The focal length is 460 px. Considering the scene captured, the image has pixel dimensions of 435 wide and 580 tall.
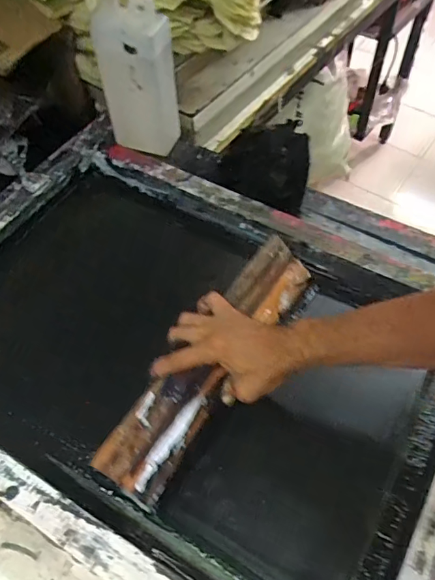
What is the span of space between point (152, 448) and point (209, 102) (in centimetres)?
65.1

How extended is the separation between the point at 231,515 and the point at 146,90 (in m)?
0.555

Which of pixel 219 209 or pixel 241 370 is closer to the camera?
pixel 241 370

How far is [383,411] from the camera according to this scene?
1.690ft

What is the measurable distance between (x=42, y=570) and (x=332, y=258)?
1.548 ft

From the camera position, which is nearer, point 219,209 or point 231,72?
point 219,209

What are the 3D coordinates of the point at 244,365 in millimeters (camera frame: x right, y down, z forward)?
(27, 76, 457)

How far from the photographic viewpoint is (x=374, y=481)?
0.473 m

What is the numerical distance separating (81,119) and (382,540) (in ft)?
2.882

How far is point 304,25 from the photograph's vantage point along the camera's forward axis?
100.6 cm

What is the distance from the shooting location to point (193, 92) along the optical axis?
0.840m

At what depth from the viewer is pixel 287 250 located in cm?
58.4

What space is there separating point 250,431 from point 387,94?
146.4 centimetres

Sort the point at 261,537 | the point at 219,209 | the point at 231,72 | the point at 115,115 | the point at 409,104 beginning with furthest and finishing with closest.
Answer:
the point at 409,104
the point at 231,72
the point at 115,115
the point at 219,209
the point at 261,537

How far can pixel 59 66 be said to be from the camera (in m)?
0.850

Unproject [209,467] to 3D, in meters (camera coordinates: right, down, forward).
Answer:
(-0.008, 0.191, 0.487)

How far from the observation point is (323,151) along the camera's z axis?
1.282m

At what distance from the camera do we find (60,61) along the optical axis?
2.765ft

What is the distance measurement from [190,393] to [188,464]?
0.076 metres

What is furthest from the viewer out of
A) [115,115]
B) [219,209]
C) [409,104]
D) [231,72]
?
[409,104]

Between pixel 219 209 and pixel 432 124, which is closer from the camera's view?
pixel 219 209

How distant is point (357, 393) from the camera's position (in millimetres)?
530

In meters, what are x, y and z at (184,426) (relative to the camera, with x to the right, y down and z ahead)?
(-0.034, 0.143, 0.475)
